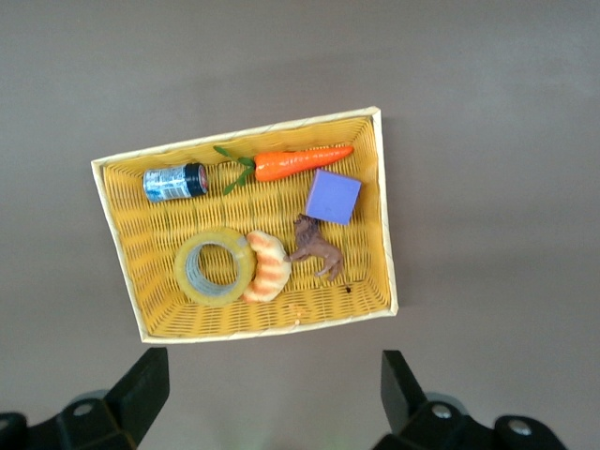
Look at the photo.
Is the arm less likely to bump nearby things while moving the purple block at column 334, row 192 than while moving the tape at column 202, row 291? yes
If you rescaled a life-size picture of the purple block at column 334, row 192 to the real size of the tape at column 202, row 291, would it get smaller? no
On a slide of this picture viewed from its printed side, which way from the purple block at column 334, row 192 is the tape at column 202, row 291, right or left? left
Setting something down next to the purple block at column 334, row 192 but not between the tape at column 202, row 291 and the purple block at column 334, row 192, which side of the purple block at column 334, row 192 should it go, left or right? right
